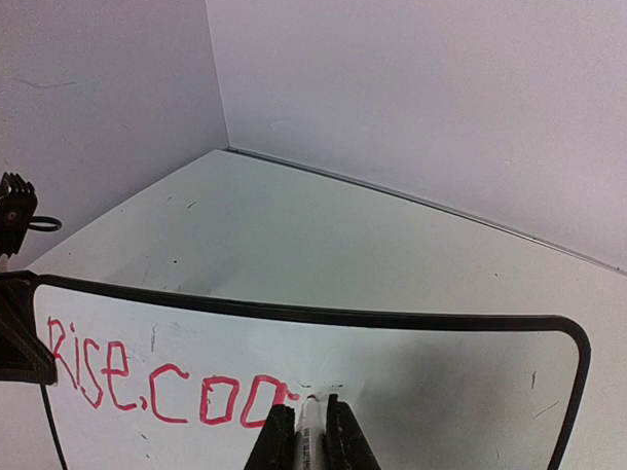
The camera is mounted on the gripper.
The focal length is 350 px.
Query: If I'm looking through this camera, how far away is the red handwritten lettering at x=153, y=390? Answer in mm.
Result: Estimated at 149 millimetres.
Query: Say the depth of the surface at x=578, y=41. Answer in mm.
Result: The surface at x=578, y=41 sits about 308 millimetres away.
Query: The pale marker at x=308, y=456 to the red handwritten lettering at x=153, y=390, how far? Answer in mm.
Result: Approximately 112 millimetres.
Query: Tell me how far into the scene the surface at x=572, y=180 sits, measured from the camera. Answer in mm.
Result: Estimated at 403 millimetres.
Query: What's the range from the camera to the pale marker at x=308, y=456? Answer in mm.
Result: Roughly 71 millimetres from the viewpoint.
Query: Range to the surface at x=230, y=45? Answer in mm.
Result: Its depth is about 647 millimetres.
